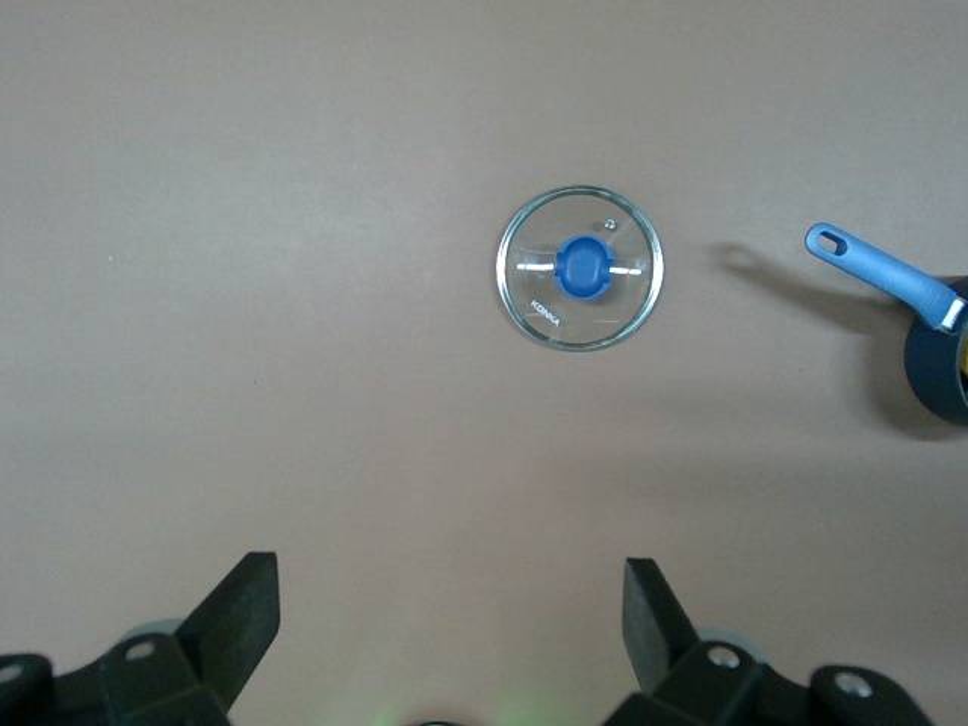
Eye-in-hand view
Question: For my lab report, what is the width of the lid, in centimetres? Leave out the unit.
Answer: 17.6

